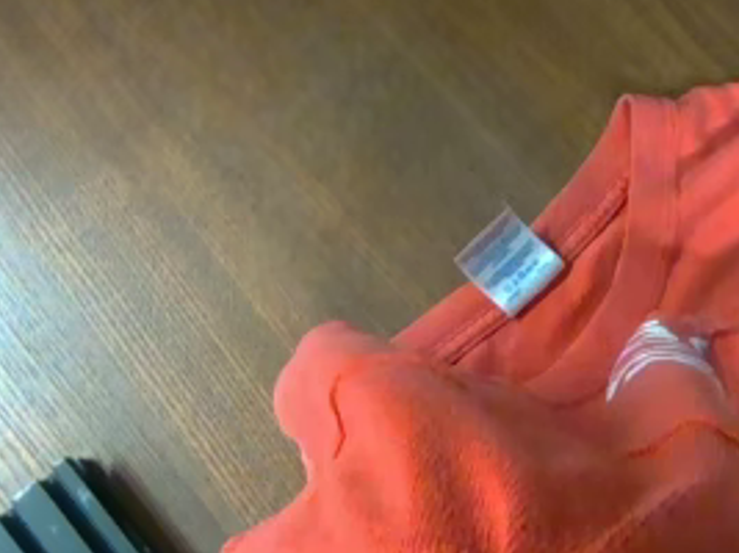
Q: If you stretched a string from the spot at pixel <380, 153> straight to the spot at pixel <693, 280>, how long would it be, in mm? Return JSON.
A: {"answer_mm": 151}
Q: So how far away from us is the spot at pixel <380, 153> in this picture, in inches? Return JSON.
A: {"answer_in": 16.3}
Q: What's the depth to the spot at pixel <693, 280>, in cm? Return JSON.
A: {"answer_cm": 36.7}
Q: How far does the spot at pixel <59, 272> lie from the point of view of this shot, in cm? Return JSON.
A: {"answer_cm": 42.0}
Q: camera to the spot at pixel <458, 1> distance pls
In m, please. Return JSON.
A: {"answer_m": 0.426}
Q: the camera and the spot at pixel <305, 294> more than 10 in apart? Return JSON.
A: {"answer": true}
